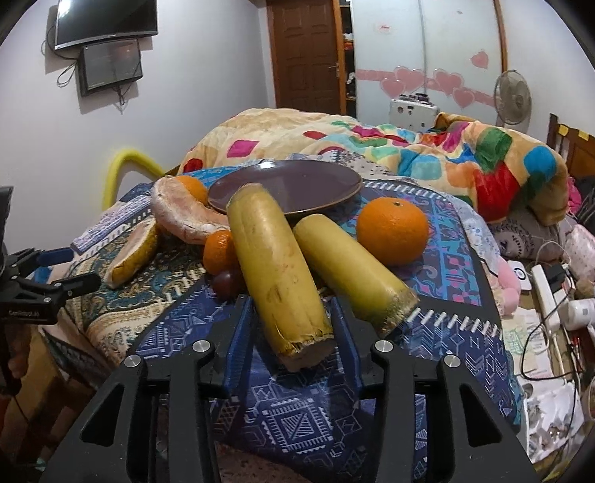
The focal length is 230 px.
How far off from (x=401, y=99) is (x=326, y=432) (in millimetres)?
1905

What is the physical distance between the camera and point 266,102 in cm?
251.7

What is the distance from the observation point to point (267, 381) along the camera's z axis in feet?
0.352

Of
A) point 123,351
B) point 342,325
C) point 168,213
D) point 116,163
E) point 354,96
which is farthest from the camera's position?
point 354,96

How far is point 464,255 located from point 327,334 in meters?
0.167

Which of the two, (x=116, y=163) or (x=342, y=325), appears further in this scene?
(x=116, y=163)

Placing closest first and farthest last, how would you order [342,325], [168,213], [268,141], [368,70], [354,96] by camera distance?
[342,325]
[168,213]
[268,141]
[368,70]
[354,96]

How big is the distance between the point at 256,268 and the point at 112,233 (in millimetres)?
279

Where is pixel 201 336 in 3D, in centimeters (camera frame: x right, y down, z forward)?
(-5.9, 5.9, 12.9)

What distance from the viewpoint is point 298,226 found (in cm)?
18.1

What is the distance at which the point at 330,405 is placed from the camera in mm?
95

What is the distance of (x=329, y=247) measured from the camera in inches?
6.09

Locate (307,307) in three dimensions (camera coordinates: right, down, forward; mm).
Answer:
(5, 30, 104)

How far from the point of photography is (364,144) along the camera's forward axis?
0.657 meters

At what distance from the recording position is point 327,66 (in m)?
2.064

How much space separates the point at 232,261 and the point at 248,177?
0.204m

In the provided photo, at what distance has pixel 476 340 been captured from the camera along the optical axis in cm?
11.2

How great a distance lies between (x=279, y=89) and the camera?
95.06 inches

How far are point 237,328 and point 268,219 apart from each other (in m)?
0.067

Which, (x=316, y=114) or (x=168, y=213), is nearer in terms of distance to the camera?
(x=168, y=213)

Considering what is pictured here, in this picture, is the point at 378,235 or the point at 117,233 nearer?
the point at 378,235

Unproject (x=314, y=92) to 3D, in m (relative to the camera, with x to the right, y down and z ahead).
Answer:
(0.210, -1.716, 2.308)

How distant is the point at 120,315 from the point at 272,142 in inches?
23.90
